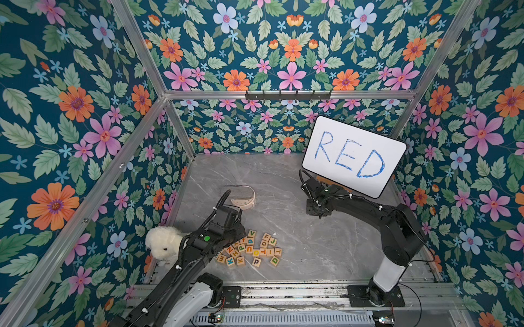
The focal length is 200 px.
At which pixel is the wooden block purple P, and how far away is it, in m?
(256, 262), 0.810 m
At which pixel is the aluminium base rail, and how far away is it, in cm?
(268, 296), 76.5 cm
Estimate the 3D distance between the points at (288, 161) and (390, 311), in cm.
82.5
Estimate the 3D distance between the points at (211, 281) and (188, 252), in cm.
21.4
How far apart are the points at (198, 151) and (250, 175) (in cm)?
39.9
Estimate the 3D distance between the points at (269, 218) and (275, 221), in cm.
3.2
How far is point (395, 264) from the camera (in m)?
0.50
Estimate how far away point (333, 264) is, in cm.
83.3
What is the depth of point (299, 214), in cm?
97.7
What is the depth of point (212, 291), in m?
0.64
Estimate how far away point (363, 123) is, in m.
1.10
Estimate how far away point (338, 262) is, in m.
0.84
